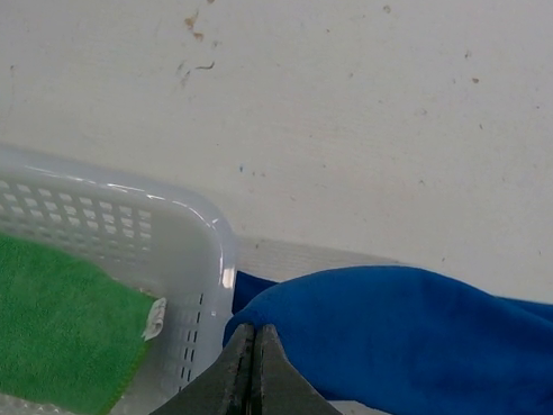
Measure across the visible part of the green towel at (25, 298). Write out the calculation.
Real span ≈ 8.5 cm
Edges: (0, 391), (41, 245)
Apparent span = √((41 − 0)² + (391 − 245)²) = 152 px
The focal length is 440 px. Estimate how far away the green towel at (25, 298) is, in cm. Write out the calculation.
Distance from the camera = focal length × real span / apparent span = 440 × 8.5 / 152 = 24.6 cm
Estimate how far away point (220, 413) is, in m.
0.079
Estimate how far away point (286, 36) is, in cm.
37.9
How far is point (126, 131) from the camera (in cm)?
33.3
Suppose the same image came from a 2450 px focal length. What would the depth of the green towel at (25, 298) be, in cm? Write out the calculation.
Distance from the camera = focal length × real span / apparent span = 2450 × 8.5 / 152 = 137.0 cm
